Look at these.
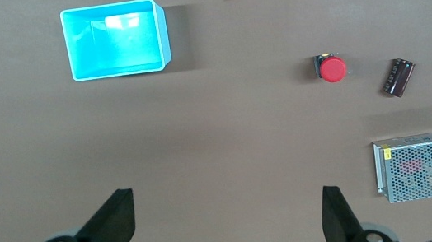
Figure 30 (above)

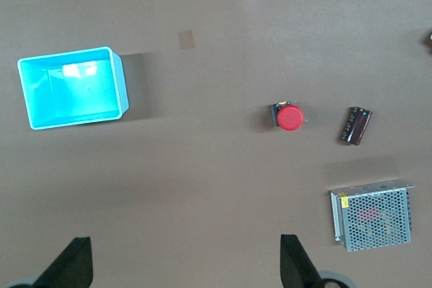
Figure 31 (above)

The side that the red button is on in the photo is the right.
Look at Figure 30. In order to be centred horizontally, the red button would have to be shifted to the left.
